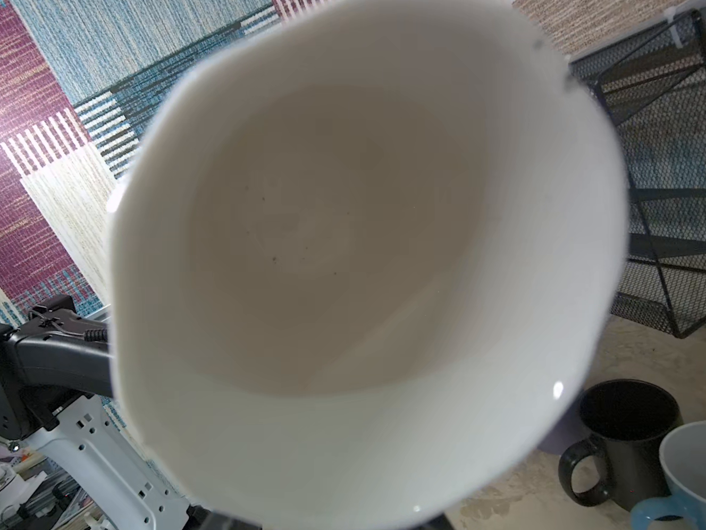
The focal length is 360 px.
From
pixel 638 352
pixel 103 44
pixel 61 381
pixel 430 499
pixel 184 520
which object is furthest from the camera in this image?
pixel 103 44

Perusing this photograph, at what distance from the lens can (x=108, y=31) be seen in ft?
1.962

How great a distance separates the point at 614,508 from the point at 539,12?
0.609m

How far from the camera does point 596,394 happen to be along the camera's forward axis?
1.337 feet

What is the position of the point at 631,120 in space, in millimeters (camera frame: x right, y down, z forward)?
(382, -186, 536)

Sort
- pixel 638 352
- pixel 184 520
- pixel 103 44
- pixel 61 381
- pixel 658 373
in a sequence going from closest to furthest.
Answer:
pixel 61 381
pixel 184 520
pixel 658 373
pixel 638 352
pixel 103 44

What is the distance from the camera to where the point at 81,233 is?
2.063 ft

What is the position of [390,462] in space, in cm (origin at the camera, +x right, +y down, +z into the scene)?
(0.7, 3.5, 6.7)

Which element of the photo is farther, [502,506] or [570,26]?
[570,26]

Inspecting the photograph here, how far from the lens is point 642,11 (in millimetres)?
454

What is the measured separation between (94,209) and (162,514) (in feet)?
1.656

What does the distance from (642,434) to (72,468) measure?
2.053 ft

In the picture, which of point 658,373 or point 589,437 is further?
point 658,373

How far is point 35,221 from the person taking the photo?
23.89 inches

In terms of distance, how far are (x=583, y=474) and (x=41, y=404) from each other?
0.607 meters

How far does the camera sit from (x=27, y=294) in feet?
2.030

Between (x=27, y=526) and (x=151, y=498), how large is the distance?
1.033 meters

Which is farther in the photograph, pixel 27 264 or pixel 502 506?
pixel 27 264

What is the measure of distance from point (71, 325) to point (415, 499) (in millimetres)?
421

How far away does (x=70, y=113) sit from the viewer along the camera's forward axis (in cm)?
59.9

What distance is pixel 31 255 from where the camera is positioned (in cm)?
61.2

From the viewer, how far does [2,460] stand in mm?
1122

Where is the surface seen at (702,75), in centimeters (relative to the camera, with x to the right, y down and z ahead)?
(36.2, -18.5, 41.2)
